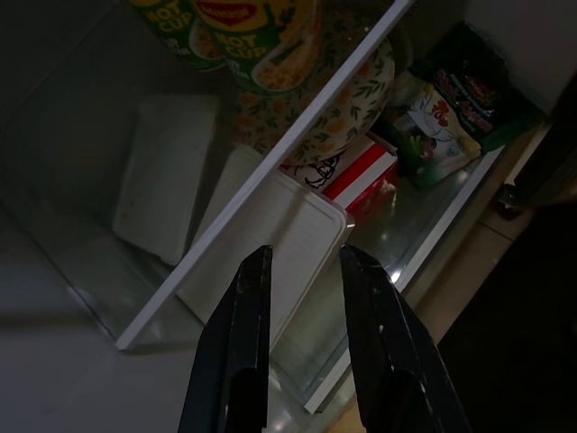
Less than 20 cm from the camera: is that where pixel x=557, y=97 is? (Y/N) N.
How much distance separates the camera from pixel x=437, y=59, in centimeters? That's 46.6 cm.
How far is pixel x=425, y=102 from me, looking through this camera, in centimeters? I'd estimate 45.3 cm.
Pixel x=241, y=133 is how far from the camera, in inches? Close to 16.2 in.
